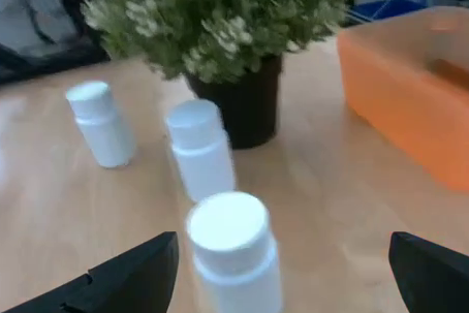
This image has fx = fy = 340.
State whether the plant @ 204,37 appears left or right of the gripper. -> Left.
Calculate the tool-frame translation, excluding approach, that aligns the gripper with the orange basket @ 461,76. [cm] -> Right by 19.9 centimetres; up by 4.2 centimetres.
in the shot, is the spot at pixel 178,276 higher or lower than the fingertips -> Lower.
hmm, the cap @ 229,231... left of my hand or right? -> Left.
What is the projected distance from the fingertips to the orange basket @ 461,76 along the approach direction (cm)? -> 25.7 centimetres.
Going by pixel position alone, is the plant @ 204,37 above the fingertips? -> Yes.
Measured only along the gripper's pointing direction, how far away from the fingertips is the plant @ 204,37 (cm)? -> 11.0 centimetres.
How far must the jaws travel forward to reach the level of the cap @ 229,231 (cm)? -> 3.1 centimetres.
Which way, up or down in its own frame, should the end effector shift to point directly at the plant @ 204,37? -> Up.
